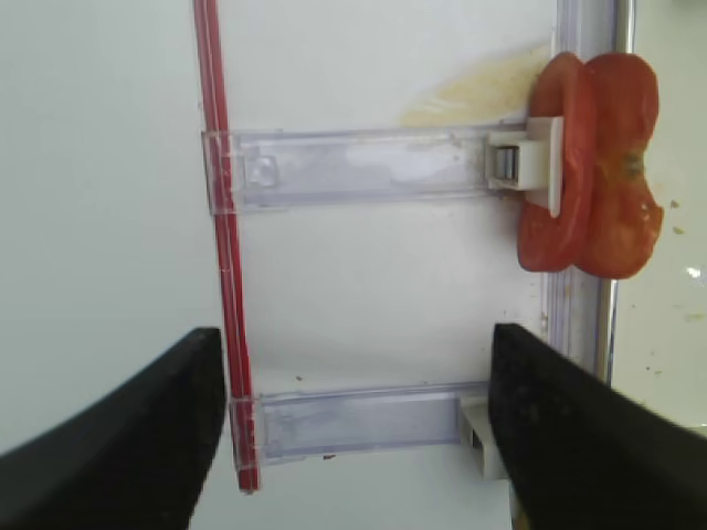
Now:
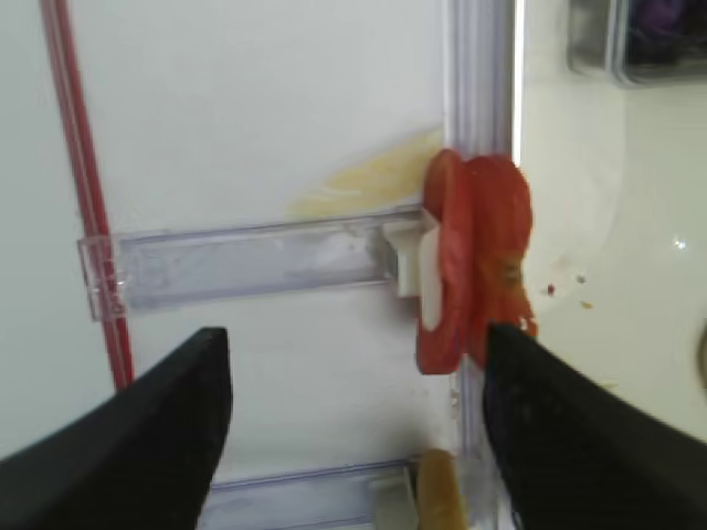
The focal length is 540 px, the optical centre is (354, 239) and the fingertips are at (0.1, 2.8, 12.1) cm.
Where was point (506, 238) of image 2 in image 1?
[632, 125]
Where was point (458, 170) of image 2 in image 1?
[579, 68]
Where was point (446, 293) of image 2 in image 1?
[566, 183]
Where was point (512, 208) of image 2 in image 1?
[639, 94]
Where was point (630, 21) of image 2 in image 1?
out of view
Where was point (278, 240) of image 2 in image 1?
[388, 145]
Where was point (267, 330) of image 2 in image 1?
[369, 239]
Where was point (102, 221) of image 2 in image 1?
[222, 117]
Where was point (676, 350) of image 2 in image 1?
out of view
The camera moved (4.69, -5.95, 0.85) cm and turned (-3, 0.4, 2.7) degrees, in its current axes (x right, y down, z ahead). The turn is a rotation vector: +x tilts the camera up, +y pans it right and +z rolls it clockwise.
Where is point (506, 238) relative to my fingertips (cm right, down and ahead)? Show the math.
Match in image 1: (632, 125)
Lens distortion: small
Without the rotation = (632, 125) rotated by (3, -0.4, -2.7) degrees = (624, 82)
Disparity in y = 82 − 238 = -156 px
Pixels from centre = 82 − 239 = -157 px
Depth = (focal length × move down − pixels from centre × move ahead) ÷ disparity = (540 × (-5.95) − (-157) × 0.85) ÷ (-156) = (-3213 − (-133.45)) ÷ (-156) = -3079.55 ÷ (-156) = 19.7 cm
Right of the camera = (x − centre x) × depth ÷ focal length = (506 − 354) × 19.7 ÷ 540 = 5.5 cm
Down from the camera = (y − centre y) × depth ÷ focal length = (238 − 239) × 19.7 ÷ 540 = 0.0 cm
From the fingertips = (right, down, depth) − fingertips = (5.5, 0.0, 19.7) − (0.1, 2.8, 12.1) = (5.4, -2.8, 7.6) cm
Between the fingers? no
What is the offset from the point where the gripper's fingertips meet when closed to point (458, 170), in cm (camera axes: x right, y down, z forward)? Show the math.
Match in image 1: (579, 68)
Lens distortion: small
Without the rotation = (579, 68) rotated by (3, -0.4, -2.7) degrees = (570, 26)
Disparity in y = 26 − 170 = -144 px
Pixels from centre = 26 − 239 = -213 px
Depth = (focal length × move down − pixels from centre × move ahead) ÷ disparity = (540 × (-5.95) − (-213) × 0.85) ÷ (-144) = (-3213 − (-181.05)) ÷ (-144) = -3031.95 ÷ (-144) = 21.1 cm
Right of the camera = (x − centre x) × depth ÷ focal length = (458 − 354) × 21.1 ÷ 540 = 4.1 cm
Down from the camera = (y − centre y) × depth ÷ focal length = (170 − 239) × 21.1 ÷ 540 = -2.7 cm
From the fingertips = (right, down, depth) − fingertips = (4.1, -2.7, 21.1) − (0.1, 2.8, 12.1) = (4.0, -5.5, 9.0) cm
Between the fingers? no
